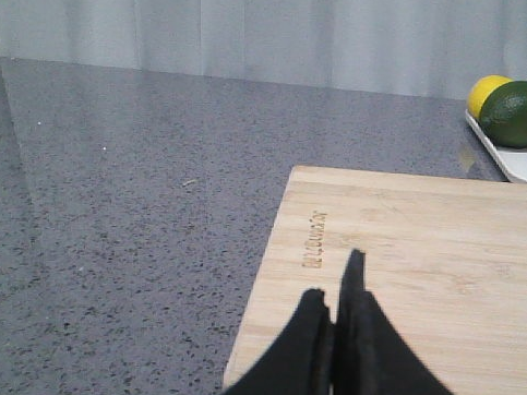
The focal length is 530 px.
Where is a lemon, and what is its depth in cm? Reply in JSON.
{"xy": [471, 103], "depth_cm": 60.9}
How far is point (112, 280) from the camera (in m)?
0.278
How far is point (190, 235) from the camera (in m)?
0.331
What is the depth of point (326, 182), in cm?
38.4
